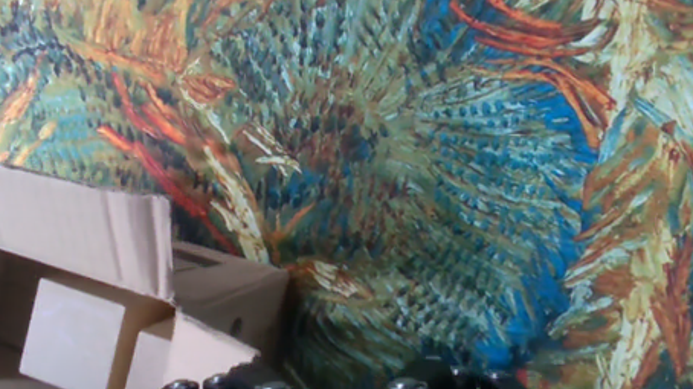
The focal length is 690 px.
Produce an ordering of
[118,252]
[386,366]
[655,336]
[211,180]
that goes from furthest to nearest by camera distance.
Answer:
[211,180] > [386,366] > [655,336] > [118,252]

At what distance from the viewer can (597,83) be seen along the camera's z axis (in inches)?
15.47

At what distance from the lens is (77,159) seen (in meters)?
0.48

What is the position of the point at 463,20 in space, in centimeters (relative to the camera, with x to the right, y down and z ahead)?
(7.1, -10.5, 41.4)

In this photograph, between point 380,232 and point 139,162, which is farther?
point 139,162

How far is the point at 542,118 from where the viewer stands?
40.0 centimetres

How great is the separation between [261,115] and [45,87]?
16.7 centimetres

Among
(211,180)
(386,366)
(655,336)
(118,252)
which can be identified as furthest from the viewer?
(211,180)

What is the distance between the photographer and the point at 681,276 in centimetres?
37.9

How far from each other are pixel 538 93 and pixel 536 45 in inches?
1.14

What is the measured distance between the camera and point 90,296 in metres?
0.41

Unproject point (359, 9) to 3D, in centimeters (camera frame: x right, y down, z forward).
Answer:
(0.8, -11.7, 43.3)

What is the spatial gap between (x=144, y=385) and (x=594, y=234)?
267 mm

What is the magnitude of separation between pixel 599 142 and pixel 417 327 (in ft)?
0.49

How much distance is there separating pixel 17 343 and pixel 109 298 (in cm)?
12.5

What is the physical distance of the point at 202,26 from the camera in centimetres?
46.2

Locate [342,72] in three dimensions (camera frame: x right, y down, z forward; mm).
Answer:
(-2, -77, 434)

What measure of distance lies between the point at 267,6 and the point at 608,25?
0.21 meters

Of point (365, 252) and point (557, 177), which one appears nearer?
point (557, 177)

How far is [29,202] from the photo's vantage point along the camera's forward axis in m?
0.30

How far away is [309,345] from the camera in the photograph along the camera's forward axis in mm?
433

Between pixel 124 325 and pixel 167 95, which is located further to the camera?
pixel 167 95

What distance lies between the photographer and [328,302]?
0.43 metres
